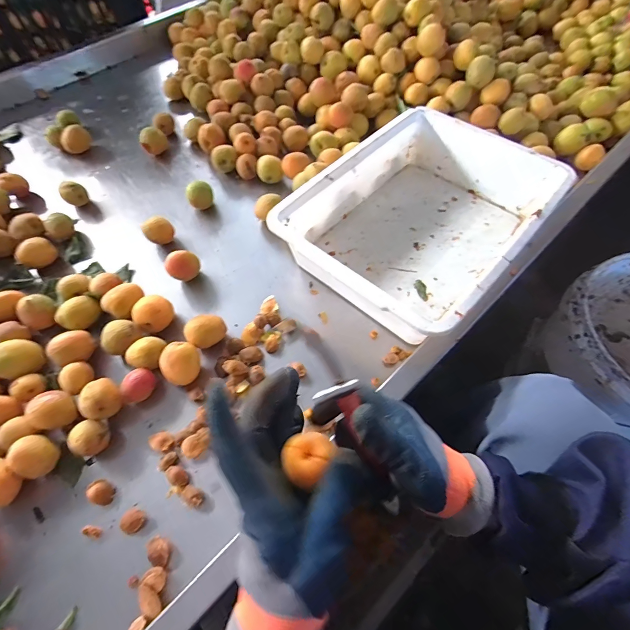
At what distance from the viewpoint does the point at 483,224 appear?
550 millimetres

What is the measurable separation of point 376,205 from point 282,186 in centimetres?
17.2

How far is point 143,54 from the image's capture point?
85.5 cm

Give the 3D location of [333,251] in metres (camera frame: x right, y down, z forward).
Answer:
(0.028, -0.097, 0.534)

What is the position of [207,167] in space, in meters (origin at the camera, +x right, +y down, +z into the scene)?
(-0.200, -0.275, 0.649)

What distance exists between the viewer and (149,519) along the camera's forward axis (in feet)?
1.221

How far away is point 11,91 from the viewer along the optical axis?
0.789 meters

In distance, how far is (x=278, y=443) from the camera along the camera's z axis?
0.264m

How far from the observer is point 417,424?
27.7 centimetres

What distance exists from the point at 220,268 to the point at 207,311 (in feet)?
0.238

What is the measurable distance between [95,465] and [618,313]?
93.7 centimetres

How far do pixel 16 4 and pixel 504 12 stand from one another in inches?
46.51

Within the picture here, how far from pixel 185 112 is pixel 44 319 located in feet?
1.693

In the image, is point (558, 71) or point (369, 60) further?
point (558, 71)

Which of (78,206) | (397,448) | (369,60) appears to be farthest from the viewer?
(369,60)

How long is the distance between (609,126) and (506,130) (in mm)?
199

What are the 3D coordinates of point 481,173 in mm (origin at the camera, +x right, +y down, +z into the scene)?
(270, -228, 563)

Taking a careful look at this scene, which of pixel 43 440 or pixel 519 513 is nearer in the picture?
pixel 519 513

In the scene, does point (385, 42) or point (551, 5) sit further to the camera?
point (551, 5)

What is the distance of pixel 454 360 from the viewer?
924mm

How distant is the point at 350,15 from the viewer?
27.82 inches

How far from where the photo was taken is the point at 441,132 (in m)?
0.572

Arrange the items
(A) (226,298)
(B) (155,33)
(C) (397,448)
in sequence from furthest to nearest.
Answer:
(B) (155,33)
(A) (226,298)
(C) (397,448)
